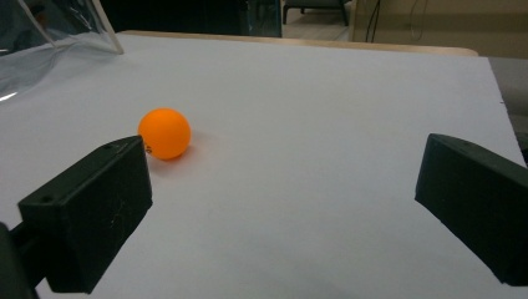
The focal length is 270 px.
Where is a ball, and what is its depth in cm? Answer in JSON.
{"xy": [165, 133], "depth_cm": 19.7}
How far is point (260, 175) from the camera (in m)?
0.20
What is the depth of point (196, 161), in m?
0.21
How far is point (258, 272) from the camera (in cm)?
13.7
